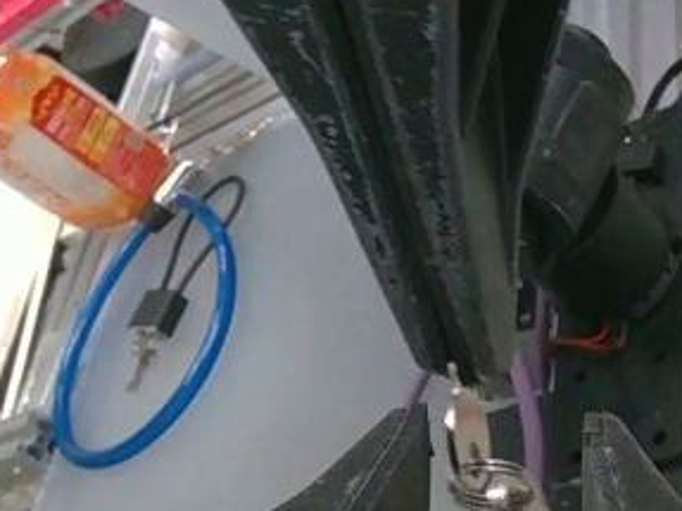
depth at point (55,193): 85.0 cm.
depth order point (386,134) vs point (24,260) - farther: Point (24,260).
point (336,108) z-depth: 13.4 cm.
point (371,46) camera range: 12.9 cm.
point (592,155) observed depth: 38.4 cm.
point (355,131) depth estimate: 13.5 cm.
